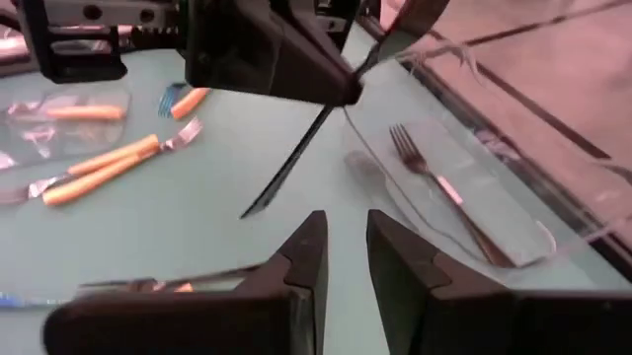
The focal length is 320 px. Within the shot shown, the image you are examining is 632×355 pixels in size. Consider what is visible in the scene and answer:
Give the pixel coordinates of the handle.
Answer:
[291, 162]

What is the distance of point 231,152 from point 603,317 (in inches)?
16.48

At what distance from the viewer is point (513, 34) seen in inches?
89.42

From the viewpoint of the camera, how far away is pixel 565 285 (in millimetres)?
292

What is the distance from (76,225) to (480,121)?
20.10 inches

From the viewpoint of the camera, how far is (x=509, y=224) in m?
0.335

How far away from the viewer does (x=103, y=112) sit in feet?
1.561

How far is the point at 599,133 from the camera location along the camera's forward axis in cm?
160.7

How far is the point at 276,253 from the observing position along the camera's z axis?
0.076 meters

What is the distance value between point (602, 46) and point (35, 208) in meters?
2.967

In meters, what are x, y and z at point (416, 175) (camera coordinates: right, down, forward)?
(0.120, -0.004, 0.383)

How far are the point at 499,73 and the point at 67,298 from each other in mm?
2296

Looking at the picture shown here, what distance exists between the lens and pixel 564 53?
208.2 centimetres

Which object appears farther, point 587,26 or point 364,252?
point 587,26

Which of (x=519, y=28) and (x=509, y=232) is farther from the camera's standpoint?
(x=519, y=28)

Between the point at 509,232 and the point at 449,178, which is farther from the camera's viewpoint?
the point at 449,178

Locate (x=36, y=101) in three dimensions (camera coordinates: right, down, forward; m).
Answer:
(-0.452, -0.125, 0.515)

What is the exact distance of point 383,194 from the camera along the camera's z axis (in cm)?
36.8
